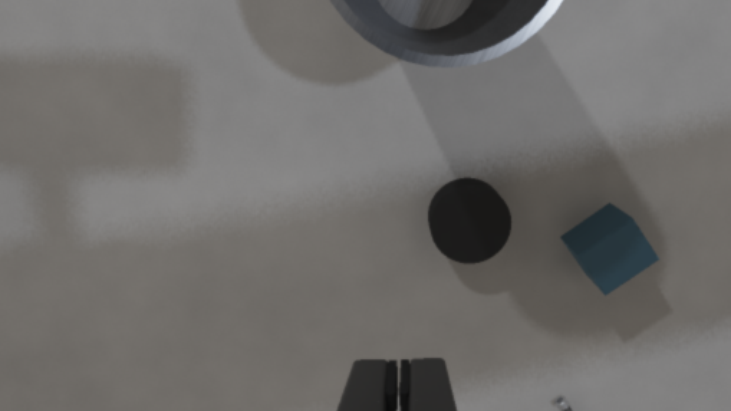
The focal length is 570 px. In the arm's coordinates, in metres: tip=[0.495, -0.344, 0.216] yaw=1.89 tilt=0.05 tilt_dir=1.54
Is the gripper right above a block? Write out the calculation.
Block: pixel (609, 247)
Spot straight below the gripper: (394, 232)
Gap right in the image ≈ 0.089 m
Gap up in the image ≈ -0.002 m
Image right, in the arm's axes = (cos(yaw), sin(yaw)) = (cos(1.89), sin(1.89)) = (-0.314, 0.949)
Image up, in the arm's axes = (-sin(yaw), cos(yaw)) = (-0.949, -0.314)
Move = gap right × image right + gap up × image up = 0.089 × (-0.314, 0.949) + (-0.002) × (-0.949, -0.314) = (-0.026, 0.085) m
New position = tip + move = (0.495, -0.344) + (-0.026, 0.085) = (0.469, -0.259) m
Length of the move = √((-0.026)² + 0.085²) = 0.089 m
Lined up (within 0.02 m)? 0.089 ≥ 0.02, so no
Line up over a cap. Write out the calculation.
Cap: pixel (468, 220)
Spot straight below the gripper: (394, 232)
Gap right in the image ≈ 0.031 m
Gap up in the image ≈ 0.009 m
Image right, in the arm's axes = (cos(yaw), sin(yaw)) = (cos(1.89), sin(1.89)) = (-0.314, 0.949)
Image up, in the arm's axes = (-sin(yaw), cos(yaw)) = (-0.949, -0.314)
Move = gap right × image right + gap up × image up = 0.031 × (-0.314, 0.949) + 0.009 × (-0.949, -0.314) = (-0.018, 0.027) m
New position = tip + move = (0.495, -0.344) + (-0.018, 0.027) = (0.477, -0.317) m
Length of the move = √((-0.018)² + 0.027²) = 0.032 m
Lined up before the move (within 0.02 m)? 0.032 ≥ 0.02, so no
